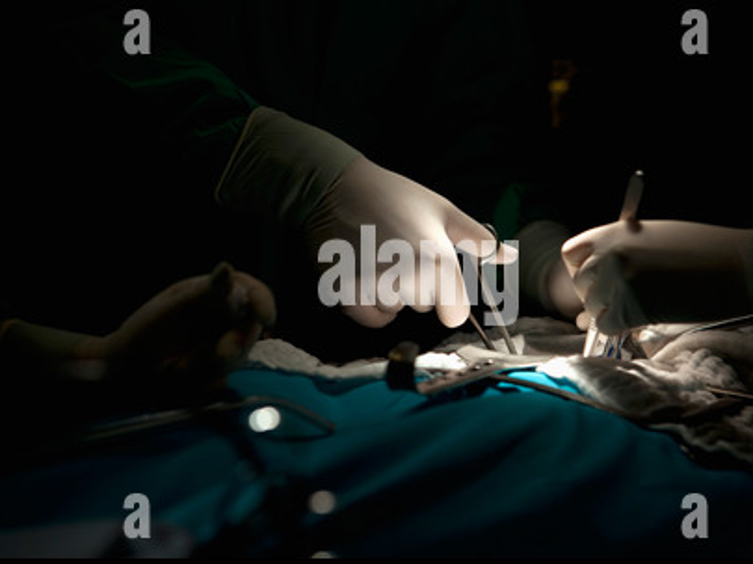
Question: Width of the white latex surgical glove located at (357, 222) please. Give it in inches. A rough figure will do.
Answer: 4in

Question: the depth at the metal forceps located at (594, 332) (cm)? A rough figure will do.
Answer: 42cm

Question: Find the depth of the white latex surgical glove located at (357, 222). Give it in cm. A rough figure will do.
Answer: 45cm

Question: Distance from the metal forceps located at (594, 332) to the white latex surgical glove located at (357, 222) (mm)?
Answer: 199mm

